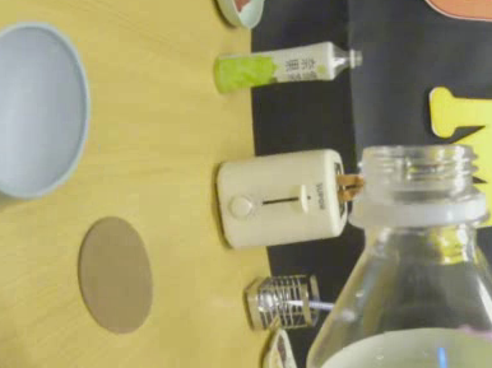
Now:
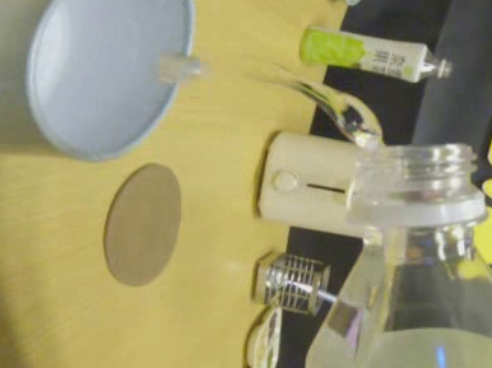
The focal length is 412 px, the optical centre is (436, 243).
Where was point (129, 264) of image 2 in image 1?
[113, 313]
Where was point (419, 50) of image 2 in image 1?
[325, 47]
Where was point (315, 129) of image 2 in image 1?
[258, 151]
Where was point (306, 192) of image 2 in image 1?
[264, 211]
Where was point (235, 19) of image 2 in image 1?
[140, 67]
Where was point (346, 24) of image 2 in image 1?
[255, 47]
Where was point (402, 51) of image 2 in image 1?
[309, 54]
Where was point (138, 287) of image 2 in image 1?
[129, 334]
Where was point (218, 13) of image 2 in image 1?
[122, 65]
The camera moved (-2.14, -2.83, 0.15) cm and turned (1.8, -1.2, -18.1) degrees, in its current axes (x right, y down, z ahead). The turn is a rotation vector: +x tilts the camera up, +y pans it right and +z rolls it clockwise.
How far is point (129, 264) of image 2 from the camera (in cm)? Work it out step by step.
Match in image 1: (113, 313)
Lens distortion: too large to triangulate
Depth by eye ≈ 28.2 cm
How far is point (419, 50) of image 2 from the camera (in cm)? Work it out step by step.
Match in image 1: (325, 47)
Lens distortion: too large to triangulate
Depth by eye ≈ 49.5 cm
